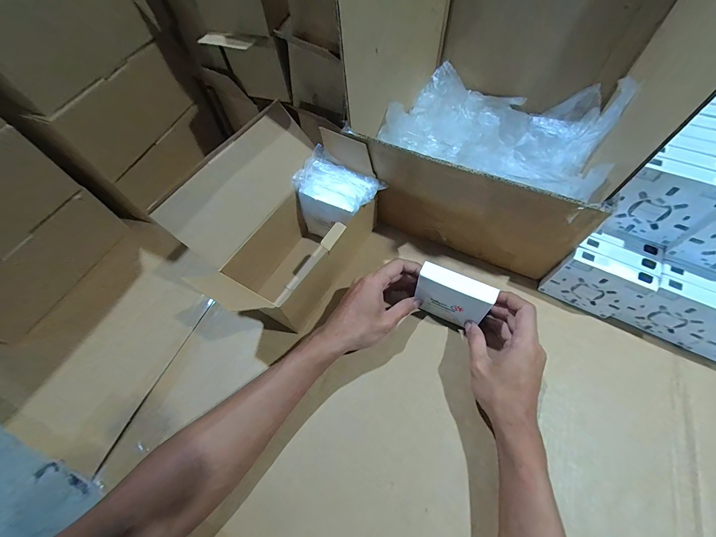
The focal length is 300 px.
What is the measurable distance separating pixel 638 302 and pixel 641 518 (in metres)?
0.223

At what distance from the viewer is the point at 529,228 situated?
0.350m

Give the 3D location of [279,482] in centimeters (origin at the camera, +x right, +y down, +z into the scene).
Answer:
(-8.5, 23.0, 32.5)

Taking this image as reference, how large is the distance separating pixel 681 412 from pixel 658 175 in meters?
0.269

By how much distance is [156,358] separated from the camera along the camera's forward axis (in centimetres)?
39.3

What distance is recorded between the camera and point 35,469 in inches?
38.30

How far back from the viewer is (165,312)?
0.421 metres

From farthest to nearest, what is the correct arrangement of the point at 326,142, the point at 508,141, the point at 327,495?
the point at 508,141
the point at 326,142
the point at 327,495

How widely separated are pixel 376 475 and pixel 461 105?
0.492 m

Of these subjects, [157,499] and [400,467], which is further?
[400,467]

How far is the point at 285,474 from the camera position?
0.328 meters

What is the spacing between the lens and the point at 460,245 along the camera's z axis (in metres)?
0.440

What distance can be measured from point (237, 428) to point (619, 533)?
1.302 feet

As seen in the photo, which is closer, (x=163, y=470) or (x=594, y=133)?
(x=163, y=470)

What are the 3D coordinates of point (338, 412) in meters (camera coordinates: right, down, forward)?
(-0.023, 0.171, 0.357)

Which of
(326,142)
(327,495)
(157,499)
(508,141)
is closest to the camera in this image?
(157,499)

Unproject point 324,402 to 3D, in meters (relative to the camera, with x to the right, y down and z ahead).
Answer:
(-0.040, 0.161, 0.363)

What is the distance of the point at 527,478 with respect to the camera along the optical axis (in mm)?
271

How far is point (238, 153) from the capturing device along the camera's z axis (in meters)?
0.359

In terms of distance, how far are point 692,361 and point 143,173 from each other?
0.798 metres

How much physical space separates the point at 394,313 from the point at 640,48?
48.7 cm

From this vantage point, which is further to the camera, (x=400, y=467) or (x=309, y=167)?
(x=309, y=167)

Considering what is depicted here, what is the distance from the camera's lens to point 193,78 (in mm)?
479
